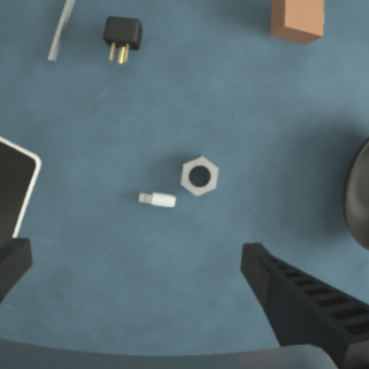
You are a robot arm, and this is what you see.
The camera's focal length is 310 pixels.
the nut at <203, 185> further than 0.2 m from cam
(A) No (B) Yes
B
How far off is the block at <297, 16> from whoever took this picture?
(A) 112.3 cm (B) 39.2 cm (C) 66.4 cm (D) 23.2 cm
D
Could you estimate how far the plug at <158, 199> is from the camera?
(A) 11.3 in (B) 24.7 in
A
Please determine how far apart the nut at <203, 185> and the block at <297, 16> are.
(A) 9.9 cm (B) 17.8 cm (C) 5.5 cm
B
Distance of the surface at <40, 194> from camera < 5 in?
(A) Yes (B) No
B
